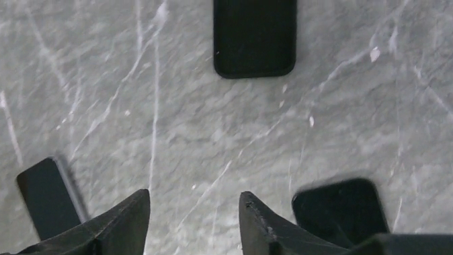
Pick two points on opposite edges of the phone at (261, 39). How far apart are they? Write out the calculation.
Real size ≈ 7.6 cm
Edges: (214, 39), (295, 39)
Size in pixels = 295 - 214 = 81 px
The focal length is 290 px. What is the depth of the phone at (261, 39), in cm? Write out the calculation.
Depth = focal length · real size / size in pixels = 290 · 7.6 / 81 = 27.2 cm
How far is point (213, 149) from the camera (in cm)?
29.0
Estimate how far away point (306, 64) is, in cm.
26.3
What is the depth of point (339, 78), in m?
0.26
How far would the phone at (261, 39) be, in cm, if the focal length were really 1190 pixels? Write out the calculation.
Depth = focal length · real size / size in pixels = 1190 · 7.6 / 81 = 111.7 cm
